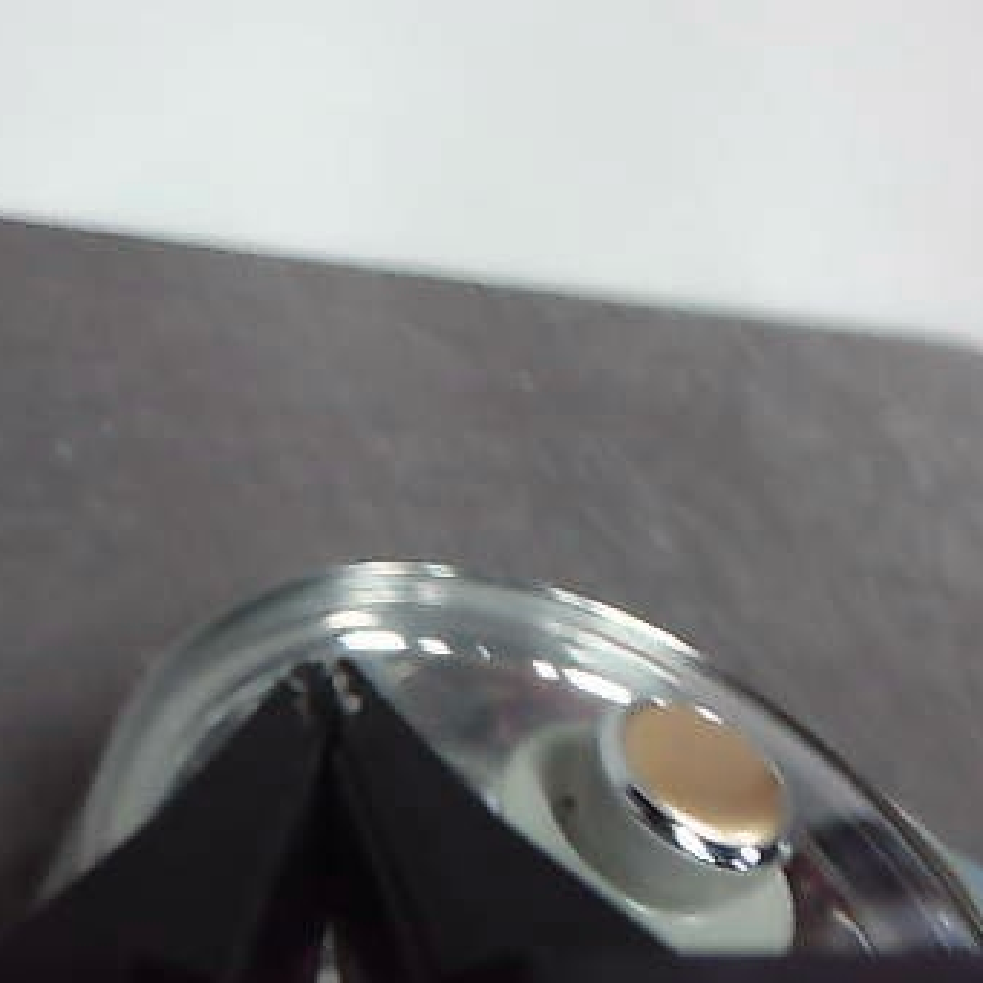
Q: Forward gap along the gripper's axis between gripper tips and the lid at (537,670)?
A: 23.6 centimeters
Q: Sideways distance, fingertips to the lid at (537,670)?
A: 6.5 centimeters right
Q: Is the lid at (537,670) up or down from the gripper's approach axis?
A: down
